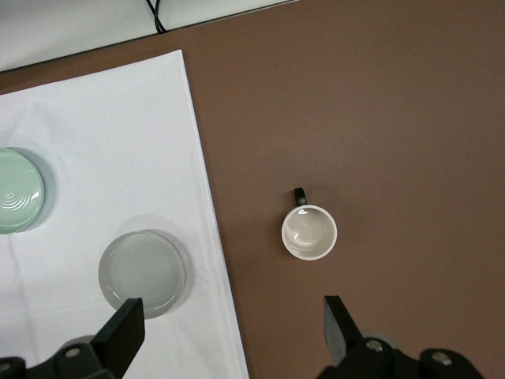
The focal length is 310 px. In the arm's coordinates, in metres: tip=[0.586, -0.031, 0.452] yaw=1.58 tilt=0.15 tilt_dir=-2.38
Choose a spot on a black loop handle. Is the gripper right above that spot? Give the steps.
Black loop handle: pixel (301, 199)
Where the gripper would land: (269, 217)
Offset right in the picture ~ 0.060 m
Offset up in the picture ~ 0.037 m
Picture right, in the arm's axes = (cos(yaw), sin(yaw)) = (cos(1.58), sin(1.58)) = (-0.009, 1.000)
Picture up, in the arm's axes = (-sin(yaw), cos(yaw)) = (-1.000, -0.009)
Move = offset right * picture right + offset up * picture up = 0.060 * (-0.009, 1.000) + 0.037 * (-1.000, -0.009) = (-0.038, 0.060) m
Goal = tip + move = (0.586, -0.031) + (-0.038, 0.060) = (0.548, 0.029) m
Length of the move = sqrt((-0.038)**2 + 0.060**2) = 0.071 m
Lined up (within 0.02 m)? 0.071 >= 0.02, so no
